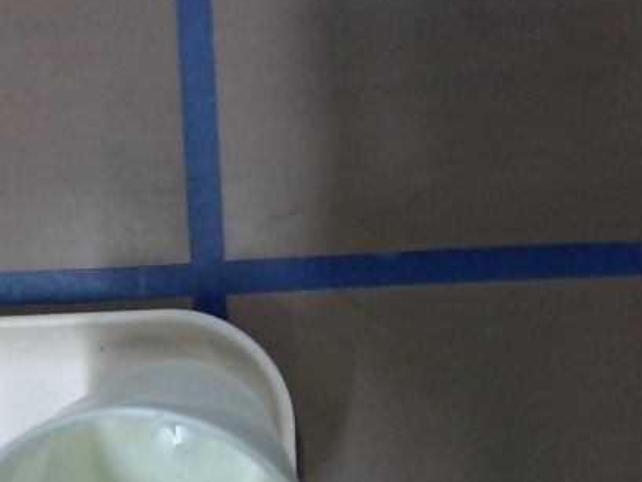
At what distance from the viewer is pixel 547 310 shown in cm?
21.9

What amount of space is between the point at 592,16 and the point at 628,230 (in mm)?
61

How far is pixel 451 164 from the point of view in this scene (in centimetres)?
21.3

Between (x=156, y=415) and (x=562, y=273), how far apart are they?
135mm

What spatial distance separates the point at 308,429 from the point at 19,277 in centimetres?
9.7

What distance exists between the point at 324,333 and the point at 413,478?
5.3cm

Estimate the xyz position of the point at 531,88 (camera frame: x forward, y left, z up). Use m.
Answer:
(0.213, -0.058, 0.042)

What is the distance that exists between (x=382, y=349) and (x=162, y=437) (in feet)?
0.232

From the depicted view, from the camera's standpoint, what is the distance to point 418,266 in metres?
0.215

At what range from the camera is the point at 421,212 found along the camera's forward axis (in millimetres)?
214

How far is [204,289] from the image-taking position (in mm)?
211

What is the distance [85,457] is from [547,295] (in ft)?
0.474

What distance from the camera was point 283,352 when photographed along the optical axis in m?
0.214

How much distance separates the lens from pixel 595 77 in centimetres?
21.4

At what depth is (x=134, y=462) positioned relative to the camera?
0.212 m

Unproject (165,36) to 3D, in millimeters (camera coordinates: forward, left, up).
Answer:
(204, 43, 57)

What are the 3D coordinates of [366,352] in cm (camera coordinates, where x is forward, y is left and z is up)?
(21.6, -1.3, -3.3)

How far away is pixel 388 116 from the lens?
0.211 metres
